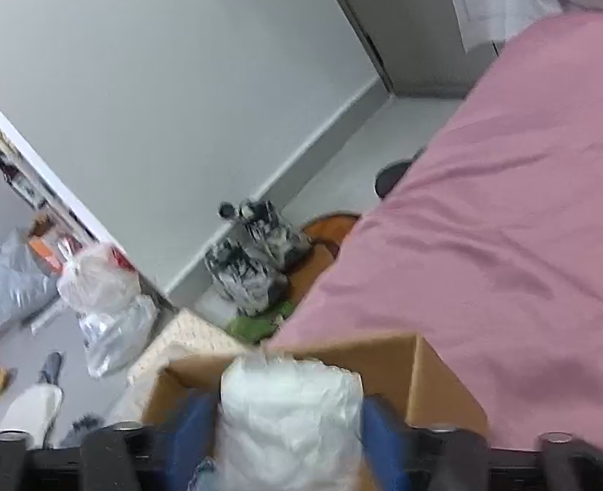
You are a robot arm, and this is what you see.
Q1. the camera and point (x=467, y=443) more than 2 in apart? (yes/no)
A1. Yes.

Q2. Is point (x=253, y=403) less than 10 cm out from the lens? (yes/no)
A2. No.

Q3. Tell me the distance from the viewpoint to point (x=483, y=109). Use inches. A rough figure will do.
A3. 18 in.

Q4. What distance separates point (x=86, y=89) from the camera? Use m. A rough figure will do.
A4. 1.11 m.

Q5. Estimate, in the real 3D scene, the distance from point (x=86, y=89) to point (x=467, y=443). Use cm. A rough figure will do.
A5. 121 cm.

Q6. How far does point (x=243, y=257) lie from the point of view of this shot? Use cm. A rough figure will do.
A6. 118 cm.

